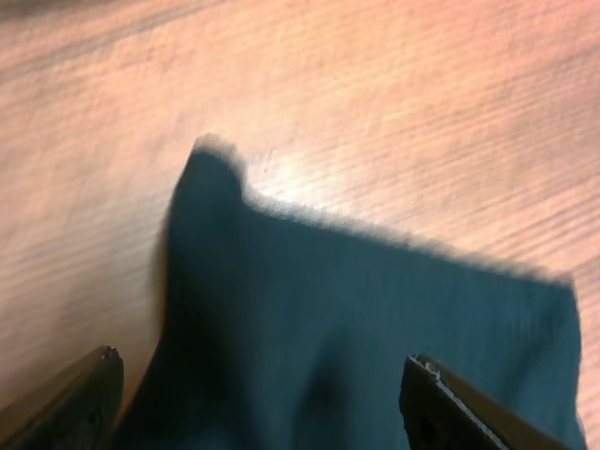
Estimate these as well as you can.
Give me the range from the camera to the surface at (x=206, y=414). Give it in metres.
The depth is 0.125 m.
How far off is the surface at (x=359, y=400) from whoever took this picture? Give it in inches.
Its depth is about 5.4 in.
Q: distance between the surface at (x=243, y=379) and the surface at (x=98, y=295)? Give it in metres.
It's about 0.055 m.
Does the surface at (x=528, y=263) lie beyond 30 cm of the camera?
no
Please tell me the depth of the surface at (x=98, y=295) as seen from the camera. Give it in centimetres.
The camera is 12.7 cm from the surface at (x=98, y=295).
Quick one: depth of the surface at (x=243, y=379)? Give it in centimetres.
I'd estimate 13.0 cm.
